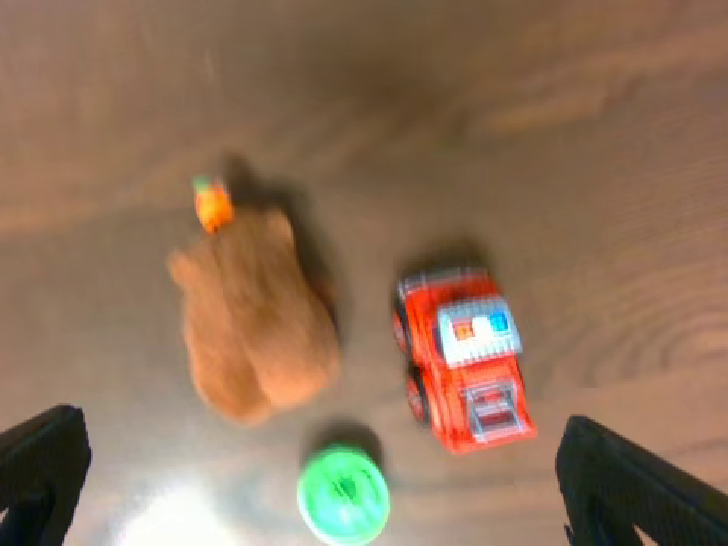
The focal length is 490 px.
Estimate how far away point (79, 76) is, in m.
0.333
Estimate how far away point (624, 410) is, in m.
0.312
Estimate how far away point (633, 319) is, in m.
0.318
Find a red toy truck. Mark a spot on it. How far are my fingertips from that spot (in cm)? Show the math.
Where the fingertips would meet: pixel (314, 451), depth: about 9.5 cm
Red toy truck: pixel (457, 332), depth: about 24.9 cm
Forward = object depth - fingertip depth = 24.9 - 9.5 = 15.4 cm
Right of the fingertips: about 7.2 cm
Down from the fingertips: about -0.3 cm
Total distance = sqrt(forward^2 + right^2 + down^2) = sqrt(15.4^2 + 7.2^2 + (-0.3)^2) = 17.0 cm
